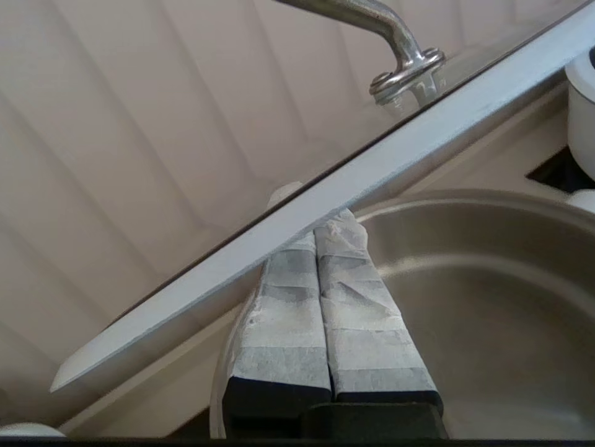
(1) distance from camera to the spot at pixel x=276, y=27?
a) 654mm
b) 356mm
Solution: b
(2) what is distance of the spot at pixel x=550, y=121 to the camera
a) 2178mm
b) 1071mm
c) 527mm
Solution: c
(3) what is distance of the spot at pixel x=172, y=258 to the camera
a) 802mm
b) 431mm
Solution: b
